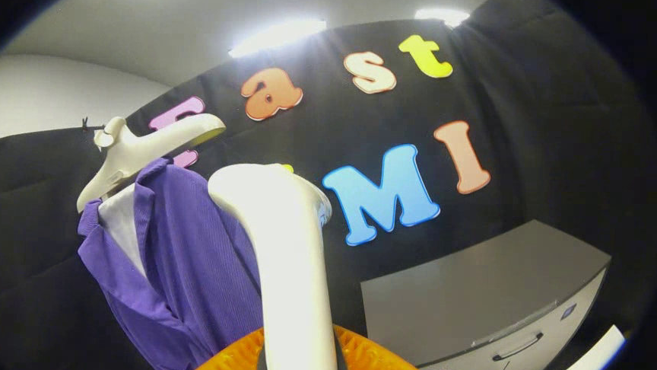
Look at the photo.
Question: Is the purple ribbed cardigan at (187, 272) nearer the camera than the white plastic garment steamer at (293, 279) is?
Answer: No

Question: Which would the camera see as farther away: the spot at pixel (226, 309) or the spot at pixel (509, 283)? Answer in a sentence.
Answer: Comparing the spot at pixel (509, 283) and the spot at pixel (226, 309), the more distant object is the spot at pixel (509, 283).

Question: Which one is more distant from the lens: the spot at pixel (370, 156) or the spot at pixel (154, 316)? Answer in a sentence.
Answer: Given the spot at pixel (370, 156) and the spot at pixel (154, 316), the farther one from the lens is the spot at pixel (370, 156).

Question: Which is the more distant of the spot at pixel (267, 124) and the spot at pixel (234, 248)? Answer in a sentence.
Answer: As for the spot at pixel (267, 124) and the spot at pixel (234, 248), the farther away is the spot at pixel (267, 124).

